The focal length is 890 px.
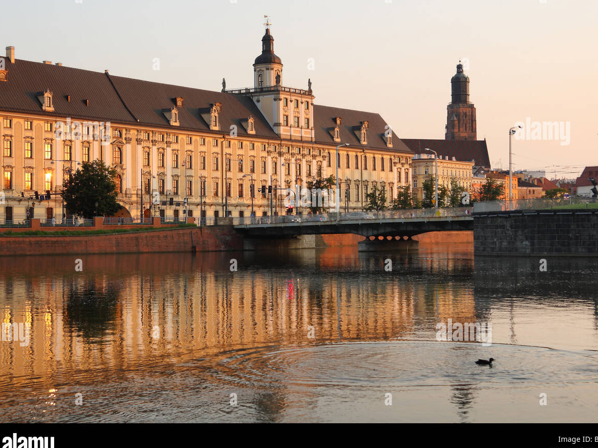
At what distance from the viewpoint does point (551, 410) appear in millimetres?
17841

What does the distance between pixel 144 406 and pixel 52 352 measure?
815 centimetres

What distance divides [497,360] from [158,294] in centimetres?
2540

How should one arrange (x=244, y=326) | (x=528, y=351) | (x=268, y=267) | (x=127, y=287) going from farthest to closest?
(x=268, y=267)
(x=127, y=287)
(x=244, y=326)
(x=528, y=351)

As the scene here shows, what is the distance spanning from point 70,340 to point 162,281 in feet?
85.8

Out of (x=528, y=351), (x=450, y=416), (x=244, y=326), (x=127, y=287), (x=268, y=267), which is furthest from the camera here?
(x=268, y=267)

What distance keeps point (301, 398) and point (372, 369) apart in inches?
140

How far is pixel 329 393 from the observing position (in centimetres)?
1962

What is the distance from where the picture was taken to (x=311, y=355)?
2449cm

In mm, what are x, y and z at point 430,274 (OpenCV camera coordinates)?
(9036, 3474, 60789)

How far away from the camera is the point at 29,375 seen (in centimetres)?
2210

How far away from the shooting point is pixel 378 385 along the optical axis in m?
20.4

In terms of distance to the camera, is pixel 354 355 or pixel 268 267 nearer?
pixel 354 355

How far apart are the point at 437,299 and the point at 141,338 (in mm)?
17310

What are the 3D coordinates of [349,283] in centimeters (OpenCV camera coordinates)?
(298, 357, 5281)

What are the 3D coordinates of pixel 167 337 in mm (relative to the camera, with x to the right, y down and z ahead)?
(-4251, 3683, 28835)

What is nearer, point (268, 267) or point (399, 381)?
point (399, 381)

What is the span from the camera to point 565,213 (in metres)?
76.9

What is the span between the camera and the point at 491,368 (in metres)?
22.1

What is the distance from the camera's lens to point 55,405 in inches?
731

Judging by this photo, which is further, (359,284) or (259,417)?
(359,284)
